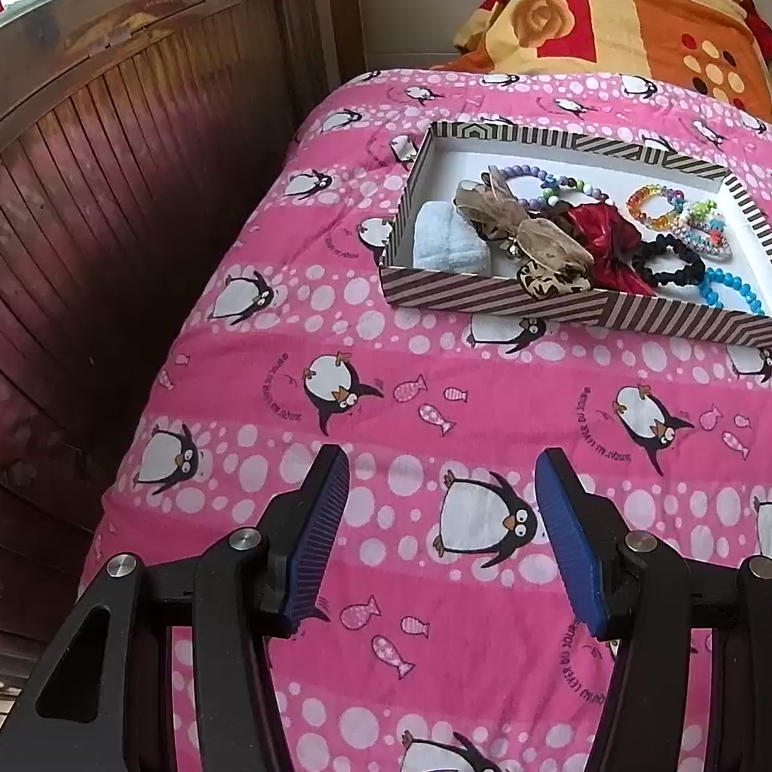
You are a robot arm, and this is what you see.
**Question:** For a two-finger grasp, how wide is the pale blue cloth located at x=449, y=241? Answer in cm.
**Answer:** 4.4 centimeters

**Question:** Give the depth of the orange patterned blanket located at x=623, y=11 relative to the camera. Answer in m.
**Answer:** 0.481 meters

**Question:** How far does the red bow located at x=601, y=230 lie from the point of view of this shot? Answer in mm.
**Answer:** 308 millimeters

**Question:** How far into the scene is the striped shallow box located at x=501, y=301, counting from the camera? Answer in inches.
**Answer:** 10.8 inches

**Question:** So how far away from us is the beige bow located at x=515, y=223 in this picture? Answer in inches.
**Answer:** 11.4 inches

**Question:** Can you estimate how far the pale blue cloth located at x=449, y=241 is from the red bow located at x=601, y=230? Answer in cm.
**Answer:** 12.6 centimeters

